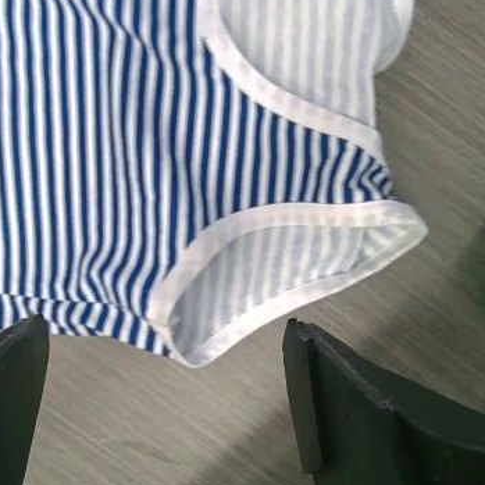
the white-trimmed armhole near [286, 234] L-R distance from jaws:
0.062 meters to the right
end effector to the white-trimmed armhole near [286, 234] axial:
0.122 meters
